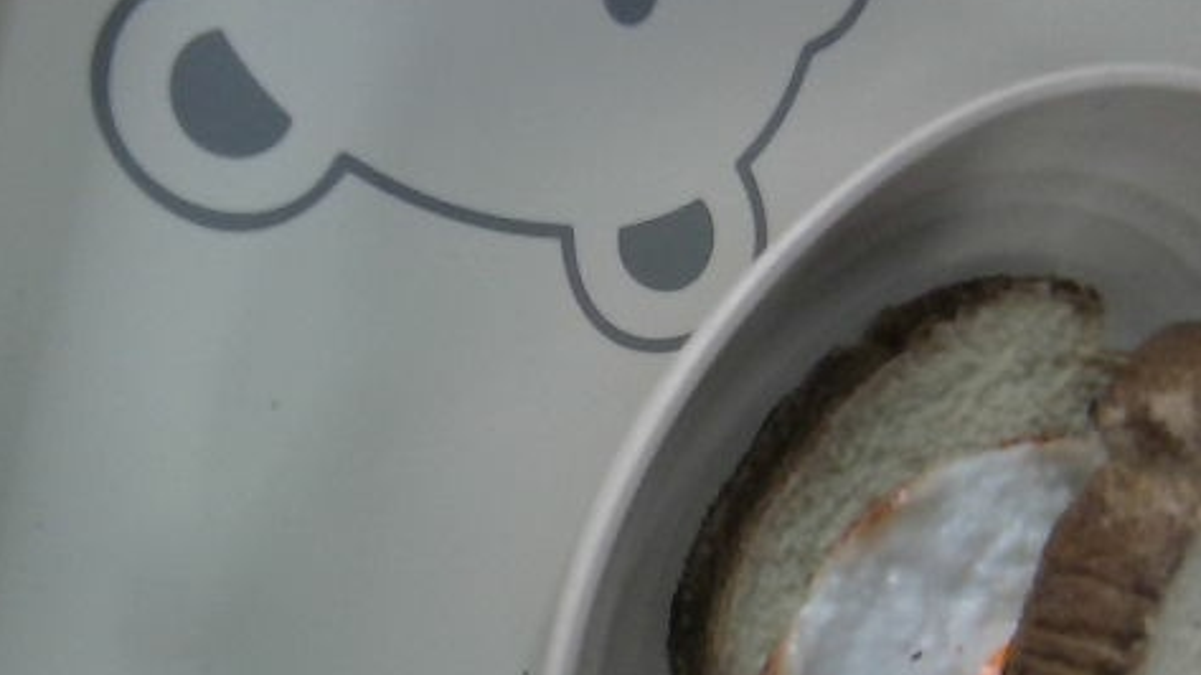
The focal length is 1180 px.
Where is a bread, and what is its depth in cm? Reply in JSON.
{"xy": [973, 366], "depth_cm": 17.5}
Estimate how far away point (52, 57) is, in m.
0.152
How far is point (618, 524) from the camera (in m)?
0.175
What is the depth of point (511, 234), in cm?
17.7
